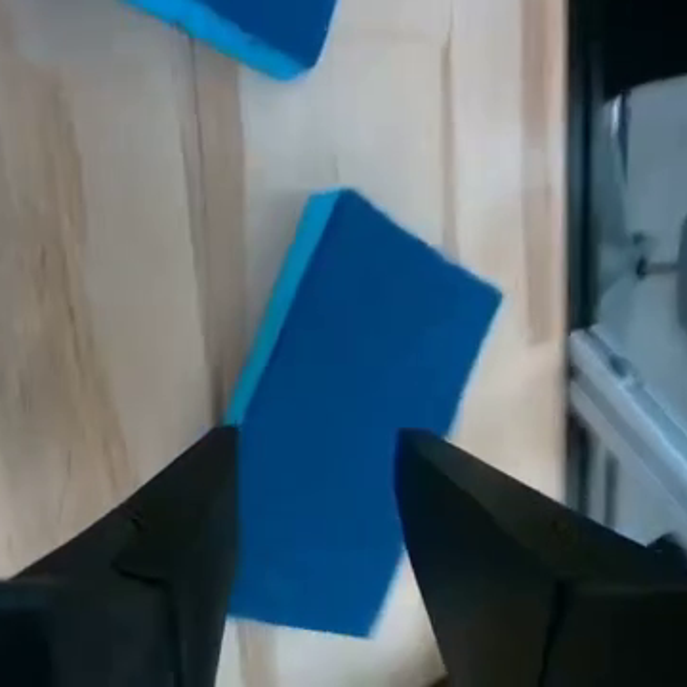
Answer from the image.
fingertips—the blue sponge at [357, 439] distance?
1.7 in

